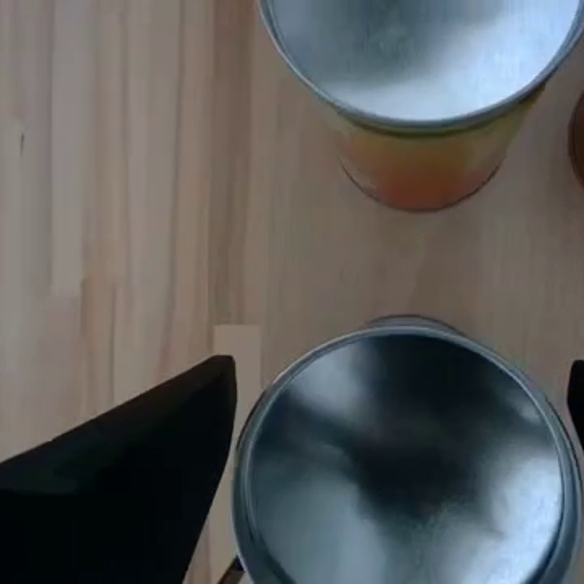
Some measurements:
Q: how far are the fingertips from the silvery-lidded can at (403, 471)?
About 1.7 centimetres
